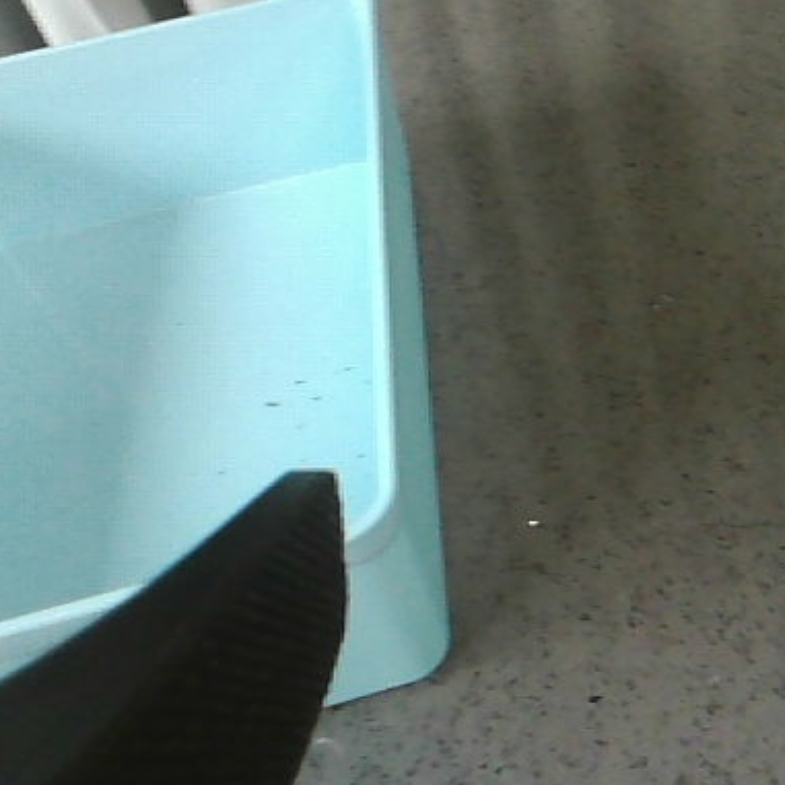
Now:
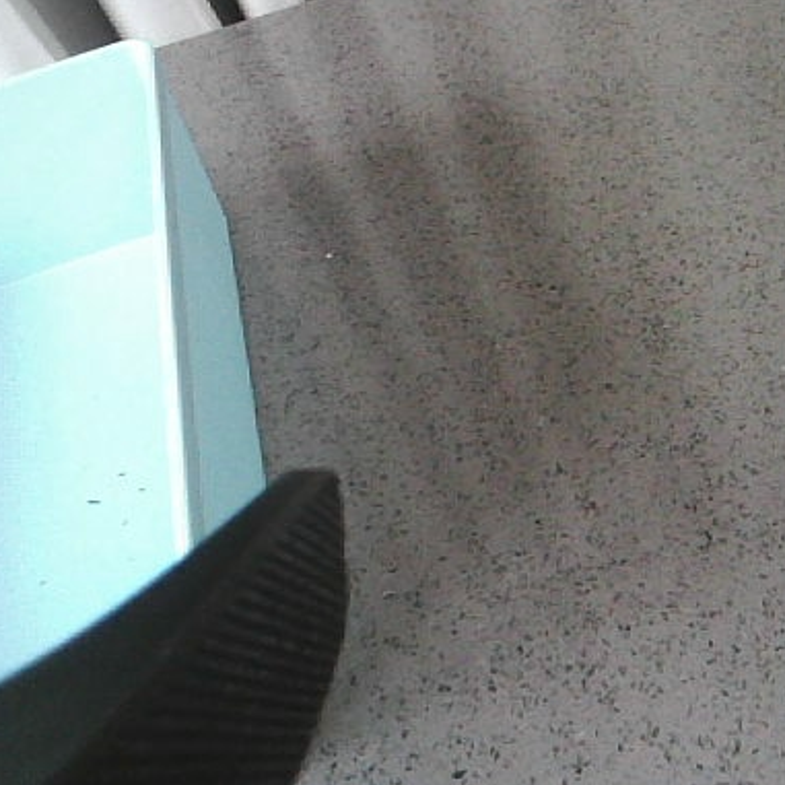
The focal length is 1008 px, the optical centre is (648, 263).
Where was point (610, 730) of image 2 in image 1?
[744, 679]
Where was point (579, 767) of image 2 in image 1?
[711, 709]
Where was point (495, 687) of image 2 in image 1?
[635, 623]
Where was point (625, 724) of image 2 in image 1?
[759, 675]
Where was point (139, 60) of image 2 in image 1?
[358, 1]
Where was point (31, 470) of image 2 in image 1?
[220, 365]
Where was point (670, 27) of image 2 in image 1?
out of view
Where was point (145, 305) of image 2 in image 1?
[331, 229]
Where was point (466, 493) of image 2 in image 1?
[617, 440]
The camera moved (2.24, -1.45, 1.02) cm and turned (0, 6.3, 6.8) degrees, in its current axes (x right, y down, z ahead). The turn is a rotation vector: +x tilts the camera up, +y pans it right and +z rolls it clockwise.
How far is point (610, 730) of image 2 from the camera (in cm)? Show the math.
Match in image 1: (744, 679)
Lens distortion: small
Corrected for the turn = (744, 679) rotated by (0, -6.3, -6.8) degrees = (681, 668)
Disparity in x = 681 - 610 = 71 px
Pixels from centre = 681 - 648 = 33 px
Depth = (focal length * move right - pixels from centre * move ahead) / disparity = (1008 * 2.24 - 33 * 1.02) / 71 = (2257.92 - 33.66) / 71 = 2224.26 / 71 = 31.3 cm
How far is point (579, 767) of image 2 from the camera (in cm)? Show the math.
Match in image 1: (711, 709)
Lens distortion: small
Corrected for the turn = (711, 709) rotated by (0, -6.3, -6.8) degrees = (653, 703)
Disparity in x = 653 - 579 = 74 px
Pixels from centre = 653 - 648 = 5 px
Depth = (focal length * move right - pixels from centre * move ahead) / disparity = (1008 * 2.24 - 5 * 1.02) / 74 = (2257.92 - 5.1) / 74 = 2252.82 / 74 = 30.4 cm
